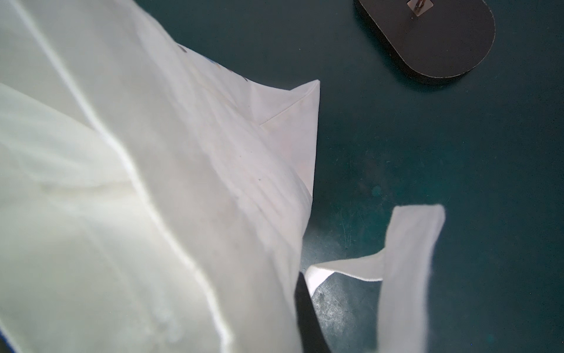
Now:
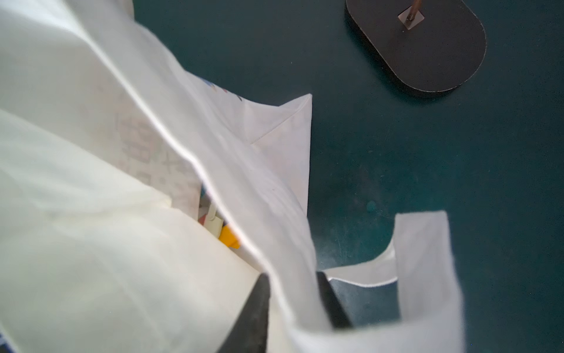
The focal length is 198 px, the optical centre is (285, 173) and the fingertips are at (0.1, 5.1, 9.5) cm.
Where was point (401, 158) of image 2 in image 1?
[407, 144]
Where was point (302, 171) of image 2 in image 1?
[308, 155]
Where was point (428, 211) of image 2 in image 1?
[426, 204]
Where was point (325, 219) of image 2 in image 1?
[330, 203]
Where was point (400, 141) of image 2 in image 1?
[407, 127]
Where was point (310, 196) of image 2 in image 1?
[315, 181]
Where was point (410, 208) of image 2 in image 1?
[414, 195]
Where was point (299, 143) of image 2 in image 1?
[306, 128]
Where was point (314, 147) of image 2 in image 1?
[321, 132]
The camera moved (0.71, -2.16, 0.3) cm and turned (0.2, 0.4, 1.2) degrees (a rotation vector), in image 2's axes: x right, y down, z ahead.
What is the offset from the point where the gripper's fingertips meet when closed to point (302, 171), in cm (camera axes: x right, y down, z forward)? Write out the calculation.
In image 1: (308, 155)
Lens distortion: small, but non-square pixels can throw off triangulation
Depth ≈ 30.4 cm
Right of the camera = (x - centre x) × depth / focal length = (302 - 285) × 30.4 / 198 = 2.6 cm
Down from the camera = (y - centre y) × depth / focal length = (171 - 173) × 30.4 / 198 = -0.3 cm
Offset = (right, down, depth) - fingertips = (2.6, -0.3, 30.4) - (0.1, 5.1, 9.5) = (2.5, -5.4, 20.9) cm
Between the fingers? no
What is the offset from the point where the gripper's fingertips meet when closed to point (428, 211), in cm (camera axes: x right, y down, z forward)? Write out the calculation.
In image 1: (426, 204)
Lens distortion: small
Without the rotation = (426, 204) rotated by (-0.2, -0.4, -1.2) degrees = (425, 202)
Parallax in y = 202 - 211 = -9 px, too small to triangulate
Depth ≈ 26.9 cm
Right of the camera ≈ 19.4 cm
Down from the camera ≈ 4.8 cm
Offset = (right, down, depth) - fingertips = (19.4, 4.8, 26.9) - (0.1, 5.1, 9.5) = (19.3, -0.3, 17.4) cm
Between the fingers? no
